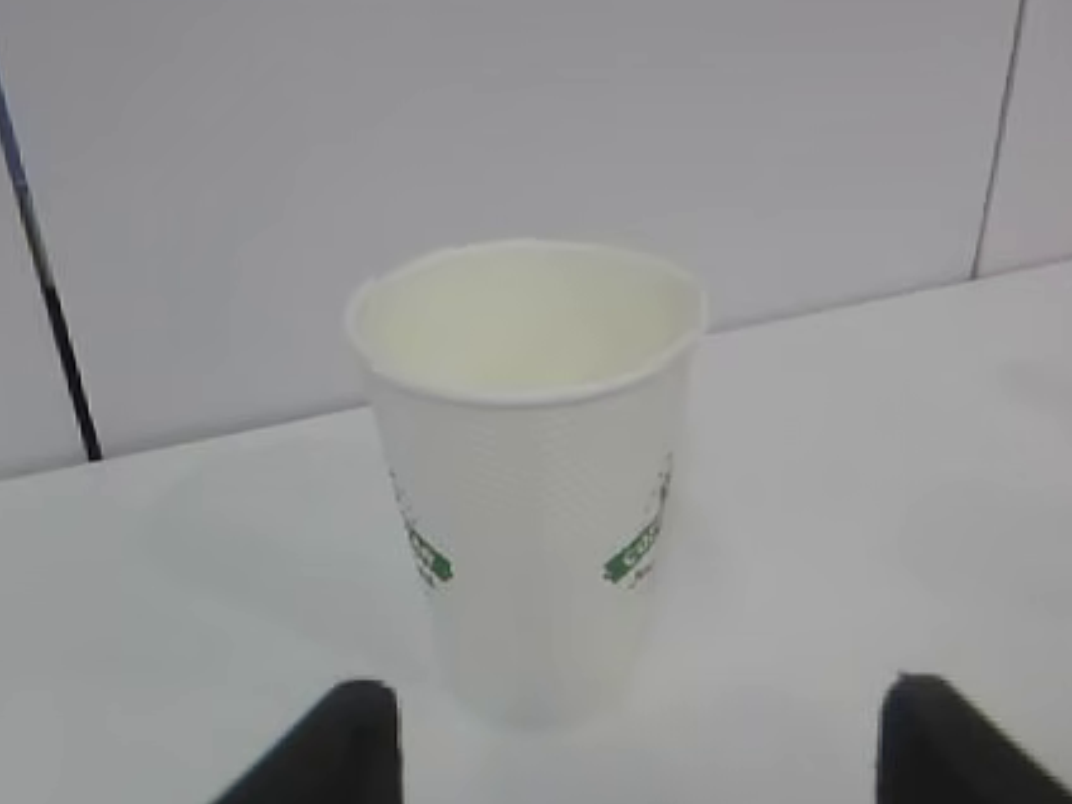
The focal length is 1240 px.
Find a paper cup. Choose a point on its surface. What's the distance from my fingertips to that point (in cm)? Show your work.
Where the fingertips would meet: pixel (649, 784), depth ~ 12.0 cm
Paper cup: pixel (524, 360), depth ~ 37.6 cm
Ahead = object depth - fingertip depth = 37.6 - 12.0 = 25.6 cm
Right of the fingertips ~ -3.3 cm
Down from the fingertips ~ -5.9 cm
Straight-line distance = sqrt(ahead**2 + right**2 + down**2) = sqrt(25.6**2 + (-3.3)**2 + (-5.9)**2) = 26.5 cm
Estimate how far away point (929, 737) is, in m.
0.10
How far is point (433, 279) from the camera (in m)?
0.36
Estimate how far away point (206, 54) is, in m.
0.45
